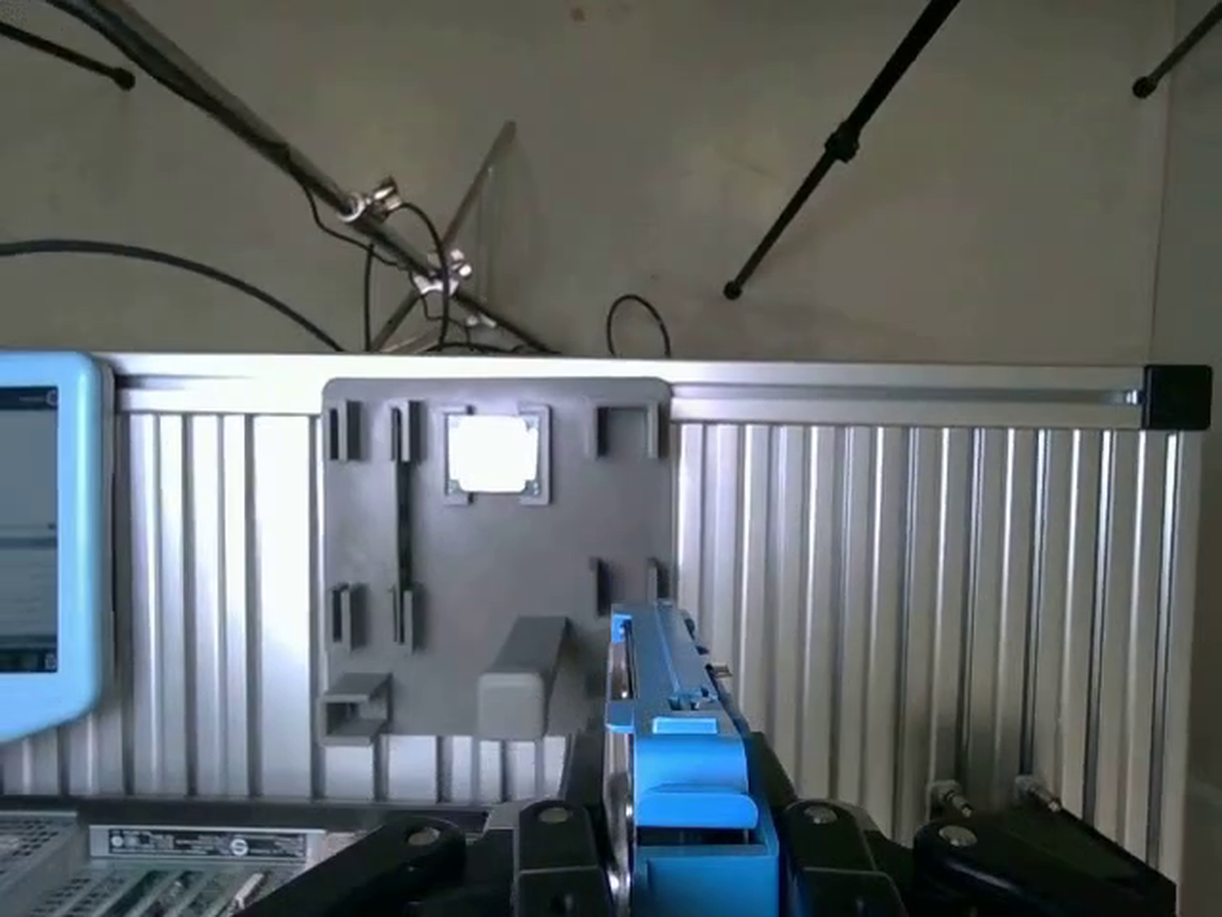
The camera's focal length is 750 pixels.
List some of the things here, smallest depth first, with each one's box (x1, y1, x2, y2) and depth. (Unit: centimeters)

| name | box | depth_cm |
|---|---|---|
| metal stand | [48, 0, 552, 353] | 35.3 |
| light blue tablet | [0, 353, 115, 741] | 42.3 |
| black tripod leg | [724, 147, 838, 300] | 86.6 |
| black tripod leg | [0, 23, 136, 92] | 127.0 |

